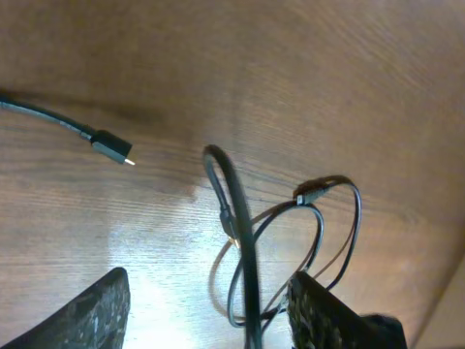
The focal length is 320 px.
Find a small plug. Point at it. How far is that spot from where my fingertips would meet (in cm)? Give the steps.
Where the fingertips would meet: pixel (213, 286), depth ≈ 9.5 cm
Small plug: pixel (110, 145), depth ≈ 19.8 cm
Ahead = object depth - fingertip depth = 19.8 - 9.5 = 10.3 cm
Right of the fingertips ≈ -6.5 cm
Down from the fingertips ≈ -5.2 cm
Straight-line distance = √(ahead² + right² + down²) = √(10.3² + (-6.5)² + (-5.2)²) = 13.2 cm
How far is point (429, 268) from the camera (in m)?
0.653
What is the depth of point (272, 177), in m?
0.307
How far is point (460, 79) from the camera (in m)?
0.453
